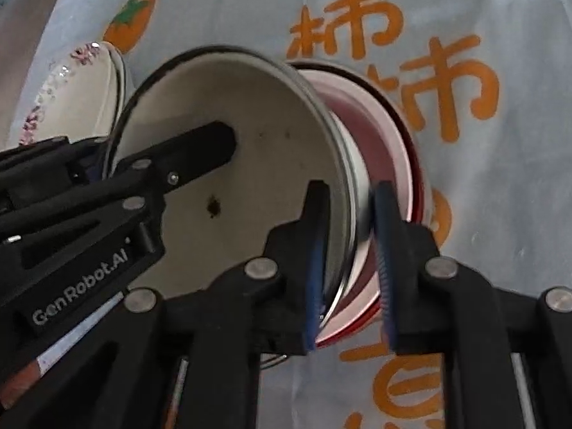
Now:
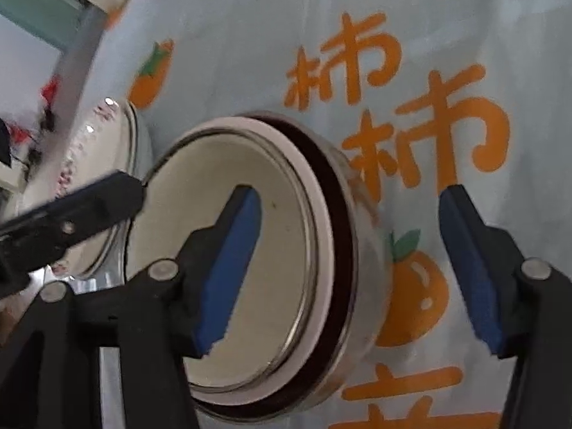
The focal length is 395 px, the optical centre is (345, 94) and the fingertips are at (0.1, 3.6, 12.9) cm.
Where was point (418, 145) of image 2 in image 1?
[421, 96]
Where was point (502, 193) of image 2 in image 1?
[494, 138]
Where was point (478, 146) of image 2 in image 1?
[475, 98]
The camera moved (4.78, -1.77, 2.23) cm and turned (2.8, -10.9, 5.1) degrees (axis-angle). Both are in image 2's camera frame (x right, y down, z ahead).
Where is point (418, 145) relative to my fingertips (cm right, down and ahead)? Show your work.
Match in image 1: (421, 96)
Lens distortion: small
Without the rotation = (421, 96) rotated by (-2.8, 10.9, -5.1) degrees = (504, 105)
Shift in x = 504 - 418 = 86 px
Pixels from centre = 504 - 345 = 159 px
Depth = (focal length · move right - pixels from centre · move ahead) / shift = (395 · 4.78 - 159 · 2.23) / 86 = (1888.1 - 354.57) / 86 = 1533.53 / 86 = 17.8 cm
Right of the camera = (x - centre x) · depth / focal length = (418 - 345) · 17.8 / 395 = 3.3 cm
Down from the camera = (y - centre y) · depth / focal length = (145 - 94) · 17.8 / 395 = 2.3 cm
Offset = (right, down, depth) - fingertips = (3.3, 2.3, 17.8) - (0.1, 3.6, 12.9) = (3.2, -1.3, 4.9) cm
If I closed now, would that point be between the fingertips? no
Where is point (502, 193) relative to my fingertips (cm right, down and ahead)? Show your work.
Match in image 1: (494, 138)
Lens distortion: significant, but it mostly cancels in the depth
Without the rotation = (494, 138) rotated by (-2.8, 10.9, -5.1) degrees = (594, 145)
Shift in x = 594 - 502 = 92 px
Pixels from centre = 594 - 345 = 249 px
Depth = (focal length · move right - pixels from centre · move ahead) / shift = (395 · 4.78 - 249 · 2.23) / 92 = (1888.1 - 555.27) / 92 = 1332.83 / 92 = 14.5 cm
Right of the camera ≈ 6.3 cm
Down from the camera ≈ 4.0 cm
Offset = (right, down, depth) - fingertips = (6.3, 4.0, 14.5) - (0.1, 3.6, 12.9) = (6.2, 0.4, 1.6) cm
If I closed now, would that point be between the fingertips? no
